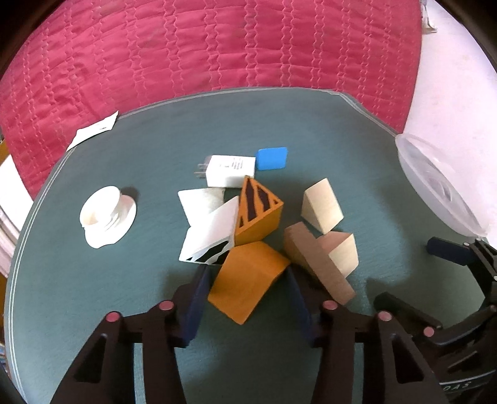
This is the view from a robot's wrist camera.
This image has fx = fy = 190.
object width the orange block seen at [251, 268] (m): 0.029
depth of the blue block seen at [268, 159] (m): 0.184
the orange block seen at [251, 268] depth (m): 0.104
